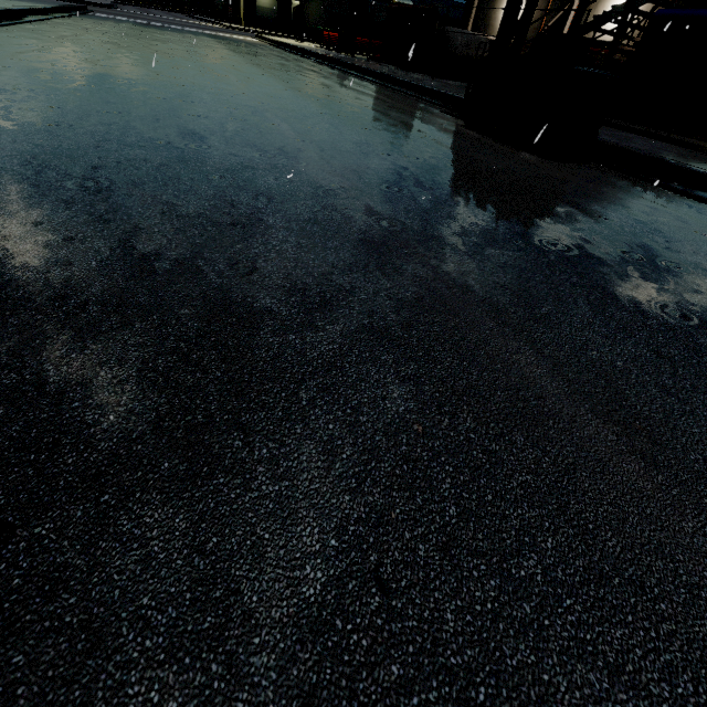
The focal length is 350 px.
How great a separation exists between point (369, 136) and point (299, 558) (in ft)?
18.9

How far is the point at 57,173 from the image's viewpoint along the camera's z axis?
2.66 m

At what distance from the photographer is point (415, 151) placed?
491cm

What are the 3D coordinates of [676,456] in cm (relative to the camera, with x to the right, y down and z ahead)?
(128, 41, 140)

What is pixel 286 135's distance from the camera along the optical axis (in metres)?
4.61

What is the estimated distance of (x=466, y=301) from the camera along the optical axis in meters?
2.07

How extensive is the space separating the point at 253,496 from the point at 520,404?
44.0 inches

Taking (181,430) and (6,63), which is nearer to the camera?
(181,430)

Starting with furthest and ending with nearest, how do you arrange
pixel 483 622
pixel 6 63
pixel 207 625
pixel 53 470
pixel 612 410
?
pixel 6 63
pixel 612 410
pixel 53 470
pixel 483 622
pixel 207 625

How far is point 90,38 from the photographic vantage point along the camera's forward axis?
10656mm

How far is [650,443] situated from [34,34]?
15247 millimetres

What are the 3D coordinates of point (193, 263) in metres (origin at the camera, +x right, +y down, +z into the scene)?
(-0.89, -0.50, 1.98)

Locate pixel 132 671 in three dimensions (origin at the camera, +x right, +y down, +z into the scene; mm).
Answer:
(-468, 671, 747)

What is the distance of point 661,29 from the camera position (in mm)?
7820

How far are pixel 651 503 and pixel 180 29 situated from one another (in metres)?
32.8

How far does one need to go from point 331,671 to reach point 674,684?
0.83 meters

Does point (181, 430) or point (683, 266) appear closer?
point (181, 430)

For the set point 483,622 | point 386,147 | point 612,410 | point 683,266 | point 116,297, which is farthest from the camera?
point 386,147

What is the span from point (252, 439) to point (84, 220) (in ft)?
6.51

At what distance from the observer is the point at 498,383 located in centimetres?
157

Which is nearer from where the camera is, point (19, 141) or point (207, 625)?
point (207, 625)

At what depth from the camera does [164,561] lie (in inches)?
35.5

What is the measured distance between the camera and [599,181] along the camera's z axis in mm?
5074
